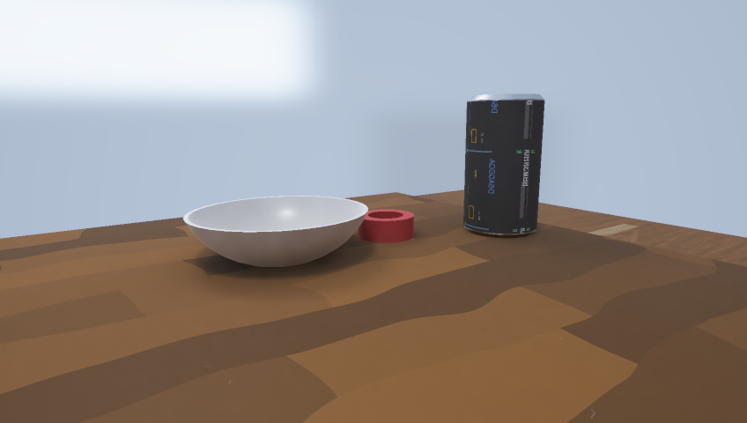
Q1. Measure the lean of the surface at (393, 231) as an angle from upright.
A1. 0 deg

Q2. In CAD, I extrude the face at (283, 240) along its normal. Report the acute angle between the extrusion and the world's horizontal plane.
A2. 29 deg

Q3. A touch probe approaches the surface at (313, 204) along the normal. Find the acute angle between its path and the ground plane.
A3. 29 deg

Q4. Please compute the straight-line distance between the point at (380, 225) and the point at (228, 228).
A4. 12.6 centimetres

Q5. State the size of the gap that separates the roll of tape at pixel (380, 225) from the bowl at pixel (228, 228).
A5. 1.3 centimetres

